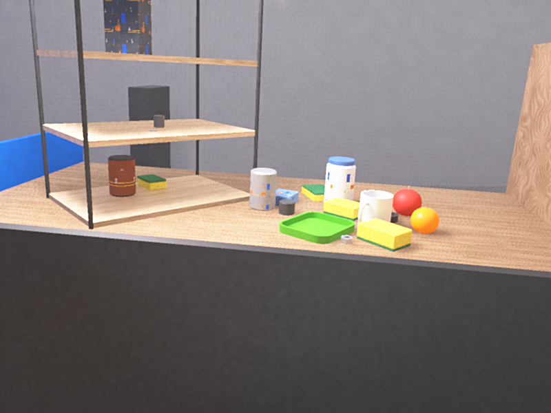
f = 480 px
Does the spot at pixel x=143, y=367 fall at a range of less than 1 metre from the camera? (yes/no)
Yes
Depth of the can seen at x=122, y=175 from the viewer? Measure in metres. A rough figure will do. Answer in a sentence.
That's 1.3 metres.
What's the spatial distance between the spot at pixel x=160, y=136 and the cylinder seen at x=286, y=207? Measure in metres. A rough figure will do. Tell me briefly.
approx 0.4 metres
Tell me if the cylinder seen at x=286, y=207 is nearer to the camera than 0.6 metres. (yes/no)
No
Quick sanity check: the jar seen at x=339, y=178 more than 3 metres out from the camera? (yes/no)
No
